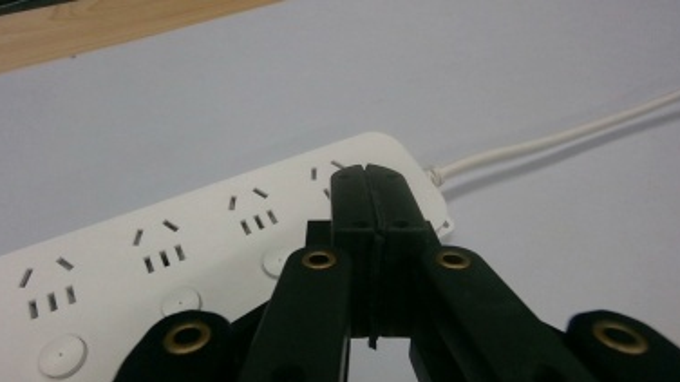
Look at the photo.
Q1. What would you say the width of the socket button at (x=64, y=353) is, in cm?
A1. 1.5 cm.

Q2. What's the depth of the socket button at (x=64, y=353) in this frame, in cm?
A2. 13.7 cm.

